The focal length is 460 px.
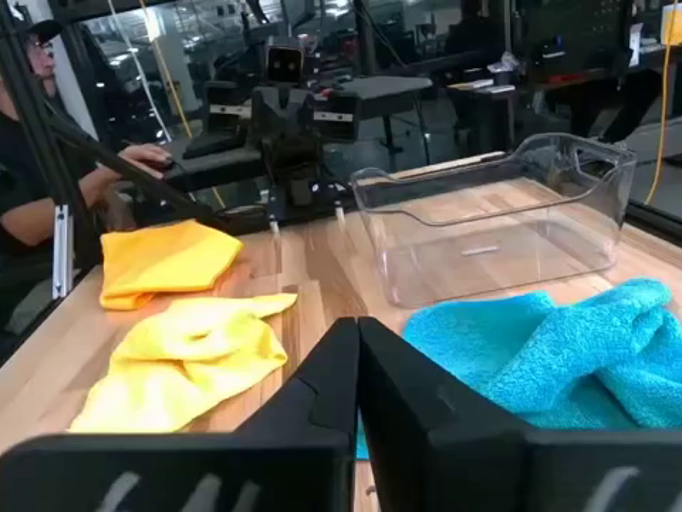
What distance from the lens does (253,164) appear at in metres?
1.066

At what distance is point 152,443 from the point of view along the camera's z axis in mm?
34

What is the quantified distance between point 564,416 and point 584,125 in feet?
8.824

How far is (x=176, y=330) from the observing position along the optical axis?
42.0 centimetres

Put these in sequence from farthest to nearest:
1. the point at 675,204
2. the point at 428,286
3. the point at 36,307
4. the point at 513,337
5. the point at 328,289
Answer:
the point at 675,204
the point at 36,307
the point at 328,289
the point at 428,286
the point at 513,337

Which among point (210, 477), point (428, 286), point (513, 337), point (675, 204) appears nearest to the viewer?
point (210, 477)

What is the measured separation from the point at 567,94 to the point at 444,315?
2560 millimetres

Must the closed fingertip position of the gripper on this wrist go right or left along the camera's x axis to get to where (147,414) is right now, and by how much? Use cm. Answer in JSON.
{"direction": "left", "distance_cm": 15.9}

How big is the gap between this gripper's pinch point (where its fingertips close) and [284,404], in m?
0.047

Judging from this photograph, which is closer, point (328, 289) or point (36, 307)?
point (328, 289)

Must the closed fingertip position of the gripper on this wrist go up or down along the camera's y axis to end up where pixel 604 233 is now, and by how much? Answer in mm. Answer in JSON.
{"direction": "up", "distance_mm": 40}

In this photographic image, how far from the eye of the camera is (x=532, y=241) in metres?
0.446

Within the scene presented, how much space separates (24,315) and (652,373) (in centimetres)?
70.5

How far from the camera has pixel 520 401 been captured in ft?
1.007

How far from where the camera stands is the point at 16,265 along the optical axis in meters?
0.750

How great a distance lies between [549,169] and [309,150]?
1.119ft

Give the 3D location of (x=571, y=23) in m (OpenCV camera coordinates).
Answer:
(1.052, -1.061, 2.140)

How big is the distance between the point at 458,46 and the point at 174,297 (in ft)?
10.704

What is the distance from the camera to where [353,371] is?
7.7cm

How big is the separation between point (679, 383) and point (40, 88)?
811mm

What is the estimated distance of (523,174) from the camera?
2.378ft

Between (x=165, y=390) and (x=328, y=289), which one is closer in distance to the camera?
(x=165, y=390)

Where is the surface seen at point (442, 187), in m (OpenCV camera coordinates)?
(0.164, -0.111, 0.755)

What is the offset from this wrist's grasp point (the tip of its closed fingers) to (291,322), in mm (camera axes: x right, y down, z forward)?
(-56, 50, 365)

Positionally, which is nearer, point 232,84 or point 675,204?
point 232,84

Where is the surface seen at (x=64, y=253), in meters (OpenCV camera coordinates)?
(-0.418, -0.003, 0.673)

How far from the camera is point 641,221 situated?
0.529 metres
